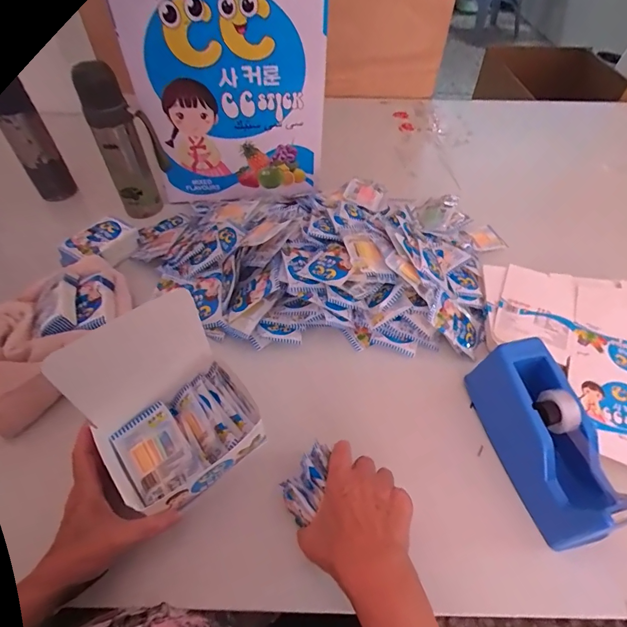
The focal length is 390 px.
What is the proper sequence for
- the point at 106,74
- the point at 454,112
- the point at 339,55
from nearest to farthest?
1. the point at 106,74
2. the point at 339,55
3. the point at 454,112

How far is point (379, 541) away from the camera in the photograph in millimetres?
314

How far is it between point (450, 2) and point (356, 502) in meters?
1.12

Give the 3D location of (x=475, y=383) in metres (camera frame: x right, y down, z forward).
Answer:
(0.206, 0.088, 0.494)

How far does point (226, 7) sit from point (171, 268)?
0.36m

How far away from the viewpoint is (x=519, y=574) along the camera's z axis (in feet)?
1.34

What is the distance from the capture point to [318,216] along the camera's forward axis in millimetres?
629

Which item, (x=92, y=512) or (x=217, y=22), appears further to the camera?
(x=217, y=22)

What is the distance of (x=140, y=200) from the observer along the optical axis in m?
0.69

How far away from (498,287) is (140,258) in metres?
0.57

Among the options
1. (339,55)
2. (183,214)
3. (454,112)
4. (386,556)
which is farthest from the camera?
(454,112)

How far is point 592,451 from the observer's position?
0.40 m

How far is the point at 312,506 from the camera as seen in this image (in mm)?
372

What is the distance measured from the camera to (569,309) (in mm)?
568

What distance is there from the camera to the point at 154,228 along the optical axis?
0.68m

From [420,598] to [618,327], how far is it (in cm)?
48.0

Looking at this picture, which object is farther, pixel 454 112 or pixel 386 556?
pixel 454 112

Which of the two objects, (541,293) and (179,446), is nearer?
(179,446)

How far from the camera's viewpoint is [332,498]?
1.156ft

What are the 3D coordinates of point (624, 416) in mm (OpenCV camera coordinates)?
(382, 127, 478)

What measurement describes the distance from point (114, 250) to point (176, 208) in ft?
0.49

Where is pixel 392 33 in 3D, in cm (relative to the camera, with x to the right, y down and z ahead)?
(19.0, -67.8, 94.1)

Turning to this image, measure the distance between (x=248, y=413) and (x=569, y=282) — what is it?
0.52 meters
